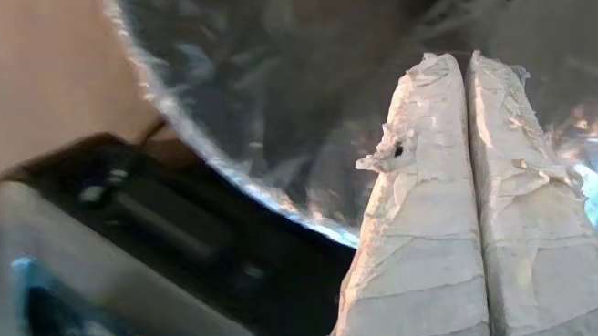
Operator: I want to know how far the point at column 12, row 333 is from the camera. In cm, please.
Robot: About 66.4 cm from the camera.
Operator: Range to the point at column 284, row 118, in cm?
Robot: That's 24.1 cm.
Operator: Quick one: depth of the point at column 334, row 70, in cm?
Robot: Approximately 26.6 cm.
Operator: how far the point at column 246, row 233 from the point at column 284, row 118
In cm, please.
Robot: About 23.6 cm apart.
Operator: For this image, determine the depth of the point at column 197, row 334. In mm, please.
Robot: That's 439 mm.
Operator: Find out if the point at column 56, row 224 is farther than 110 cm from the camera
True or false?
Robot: False.
